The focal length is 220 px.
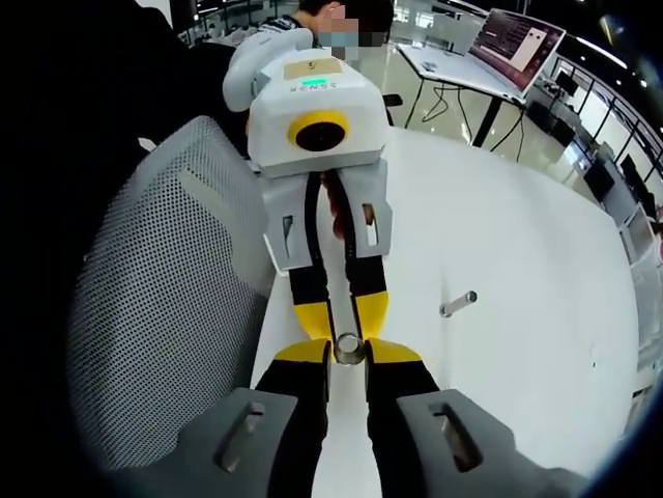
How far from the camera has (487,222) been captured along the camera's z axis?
0.285 metres

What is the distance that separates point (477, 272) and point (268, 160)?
268 mm

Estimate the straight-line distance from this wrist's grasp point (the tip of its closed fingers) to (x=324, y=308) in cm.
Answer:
2.8

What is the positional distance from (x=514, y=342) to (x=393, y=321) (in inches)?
6.83

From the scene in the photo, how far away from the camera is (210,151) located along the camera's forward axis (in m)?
0.170

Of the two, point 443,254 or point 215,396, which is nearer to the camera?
point 215,396

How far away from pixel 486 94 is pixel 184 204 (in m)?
0.531

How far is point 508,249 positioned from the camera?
26.1cm

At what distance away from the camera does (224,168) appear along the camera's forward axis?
0.626 ft

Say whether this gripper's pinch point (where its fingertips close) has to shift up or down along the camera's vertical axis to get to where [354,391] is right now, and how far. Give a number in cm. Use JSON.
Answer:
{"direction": "down", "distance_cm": 8.0}

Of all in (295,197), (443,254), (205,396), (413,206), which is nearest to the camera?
(295,197)

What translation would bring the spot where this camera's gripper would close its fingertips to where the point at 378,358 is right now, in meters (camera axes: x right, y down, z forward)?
(0.013, -0.013, -0.040)

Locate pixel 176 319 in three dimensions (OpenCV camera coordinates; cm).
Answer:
(-14.6, 6.5, 14.8)

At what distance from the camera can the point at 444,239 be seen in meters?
0.268

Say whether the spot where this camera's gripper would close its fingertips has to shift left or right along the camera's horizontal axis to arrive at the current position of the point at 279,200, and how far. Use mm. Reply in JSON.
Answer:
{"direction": "left", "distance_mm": 41}

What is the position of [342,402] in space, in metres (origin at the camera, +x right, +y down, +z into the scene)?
(0.002, 0.151, 0.174)

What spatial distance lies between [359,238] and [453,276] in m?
0.172

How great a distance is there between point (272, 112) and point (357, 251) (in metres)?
0.090

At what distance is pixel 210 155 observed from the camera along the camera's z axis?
17.2cm

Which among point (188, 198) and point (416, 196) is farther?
point (416, 196)

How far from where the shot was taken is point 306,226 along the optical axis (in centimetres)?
13.1

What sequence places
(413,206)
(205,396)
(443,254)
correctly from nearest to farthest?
1. (205,396)
2. (443,254)
3. (413,206)

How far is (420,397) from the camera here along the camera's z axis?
5.3 centimetres

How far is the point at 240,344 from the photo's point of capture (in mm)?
216

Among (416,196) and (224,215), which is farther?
(416,196)

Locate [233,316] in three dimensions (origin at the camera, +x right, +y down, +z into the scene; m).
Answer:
(-0.117, 0.078, 0.214)

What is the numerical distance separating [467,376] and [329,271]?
0.661ft
